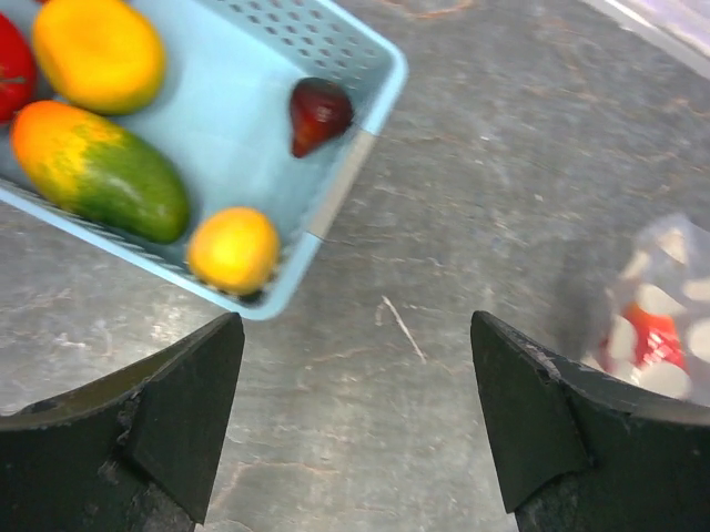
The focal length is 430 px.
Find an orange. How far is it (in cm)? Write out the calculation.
Pixel: (233, 249)
Opposite edges: (197, 229), (274, 268)
Size in the image = √((274 - 197)² + (268 - 229)²) = 86 px
Real size ≈ 5.6 cm
Distance = focal length × real size / size in the image = 430 × 5.6 / 86 = 28.0 cm
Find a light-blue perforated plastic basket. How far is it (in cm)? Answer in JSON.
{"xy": [237, 52], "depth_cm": 34.7}
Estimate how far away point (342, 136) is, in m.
0.36
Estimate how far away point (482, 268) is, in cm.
40.1
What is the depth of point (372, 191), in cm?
37.6
